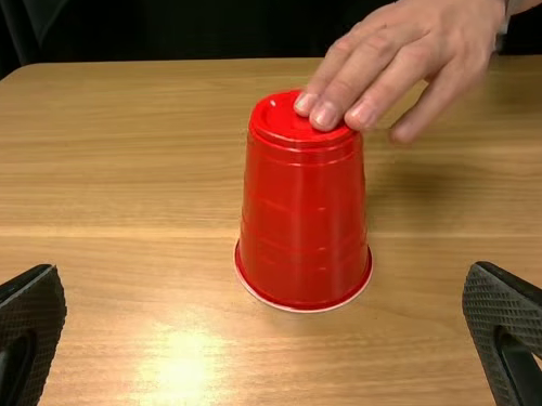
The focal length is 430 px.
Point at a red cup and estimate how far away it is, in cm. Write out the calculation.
Position in the image: (302, 254)
Edges: (244, 201), (364, 201)
Apparent span = 364 - 244 = 120 px
True span ≈ 7.0 cm
Distance from the camera = focal length × true span / apparent span = 430 × 7.0 / 120 = 25.1 cm
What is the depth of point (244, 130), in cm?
44.4
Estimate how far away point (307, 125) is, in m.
0.23
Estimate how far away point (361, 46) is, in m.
0.24
